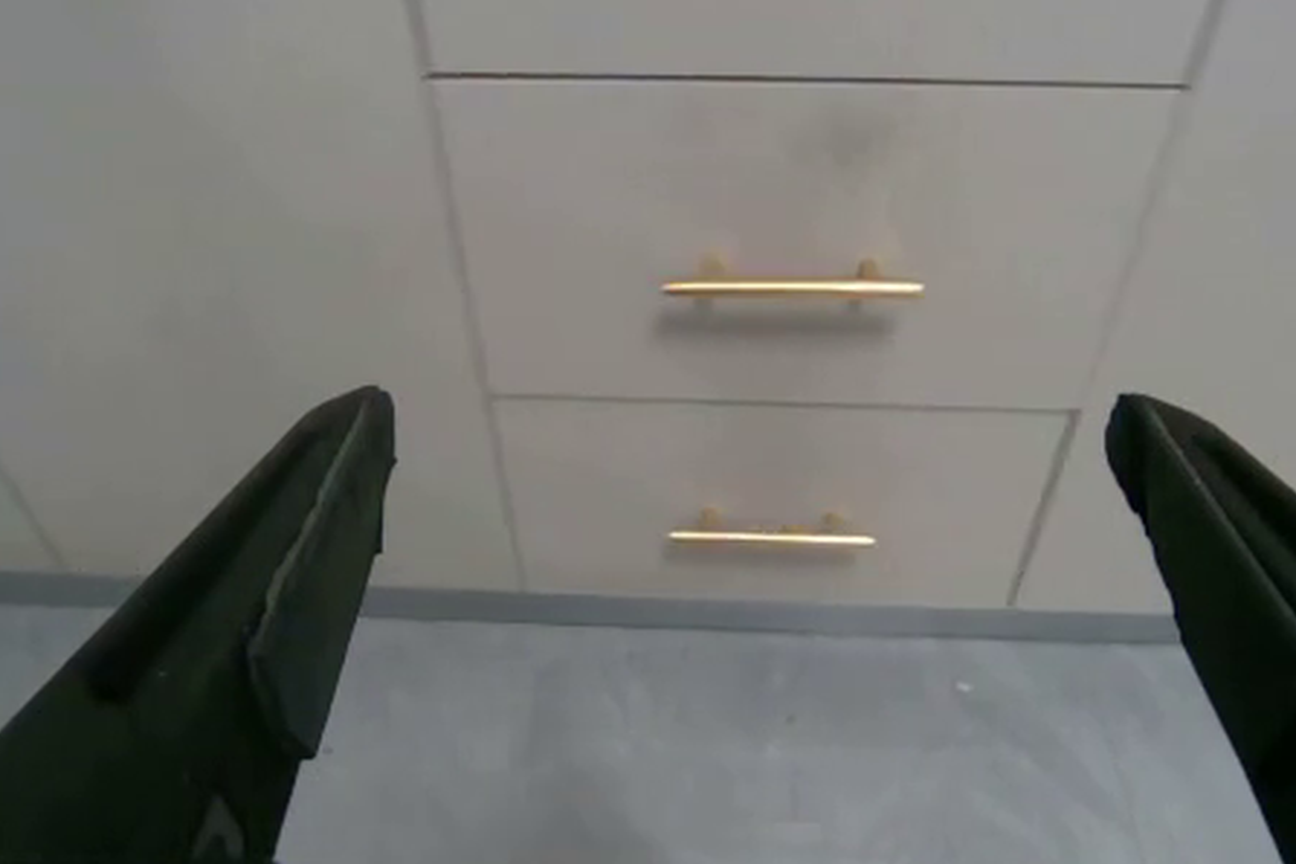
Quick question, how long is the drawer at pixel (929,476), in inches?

15.1 in

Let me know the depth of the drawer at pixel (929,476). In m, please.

0.680 m

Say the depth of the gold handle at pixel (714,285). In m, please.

0.571 m

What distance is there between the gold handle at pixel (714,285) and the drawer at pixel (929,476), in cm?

22.4 cm

